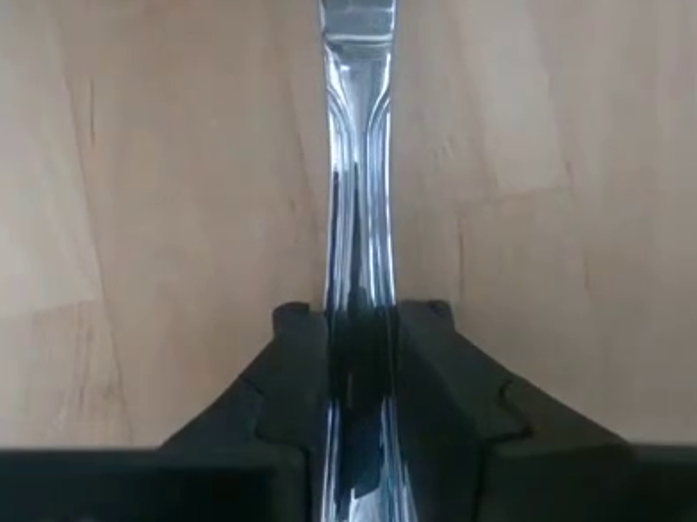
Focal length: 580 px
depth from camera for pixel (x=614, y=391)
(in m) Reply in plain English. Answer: From the viewpoint of this photo, pixel (x=614, y=391) is 0.084 meters away.
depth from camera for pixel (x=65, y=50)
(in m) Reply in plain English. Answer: From the viewpoint of this photo, pixel (x=65, y=50) is 0.092 meters away.
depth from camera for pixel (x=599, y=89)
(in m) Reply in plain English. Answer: From the viewpoint of this photo, pixel (x=599, y=89) is 0.081 meters away.
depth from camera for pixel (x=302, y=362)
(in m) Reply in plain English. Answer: From the viewpoint of this photo, pixel (x=302, y=362) is 0.079 meters away.
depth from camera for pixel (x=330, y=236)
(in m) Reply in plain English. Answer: From the viewpoint of this photo, pixel (x=330, y=236) is 0.087 meters away.
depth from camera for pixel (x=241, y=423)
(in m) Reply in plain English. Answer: From the viewpoint of this photo, pixel (x=241, y=423) is 0.064 meters away.
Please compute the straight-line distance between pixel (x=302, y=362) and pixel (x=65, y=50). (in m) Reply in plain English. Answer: The direct distance between pixel (x=302, y=362) and pixel (x=65, y=50) works out to 0.066 meters.
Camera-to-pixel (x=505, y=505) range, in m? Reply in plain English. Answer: The depth of pixel (x=505, y=505) is 0.057 meters.
